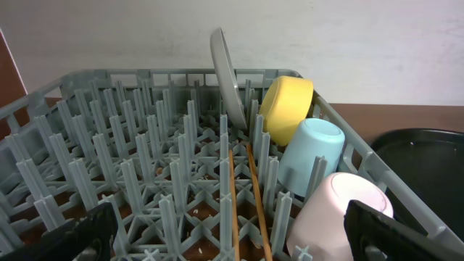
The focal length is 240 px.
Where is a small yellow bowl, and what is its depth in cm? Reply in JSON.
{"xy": [286, 104], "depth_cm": 34.2}
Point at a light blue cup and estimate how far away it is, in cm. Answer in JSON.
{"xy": [317, 140], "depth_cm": 27.4}
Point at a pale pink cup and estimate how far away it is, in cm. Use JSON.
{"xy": [317, 233], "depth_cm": 19.8}
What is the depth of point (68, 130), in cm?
40.1
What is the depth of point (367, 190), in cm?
20.4
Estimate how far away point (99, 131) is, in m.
0.405
